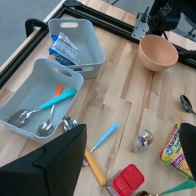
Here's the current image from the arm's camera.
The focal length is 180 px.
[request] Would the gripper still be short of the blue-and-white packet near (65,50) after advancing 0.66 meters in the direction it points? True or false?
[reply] false
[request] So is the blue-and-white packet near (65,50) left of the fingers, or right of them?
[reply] left
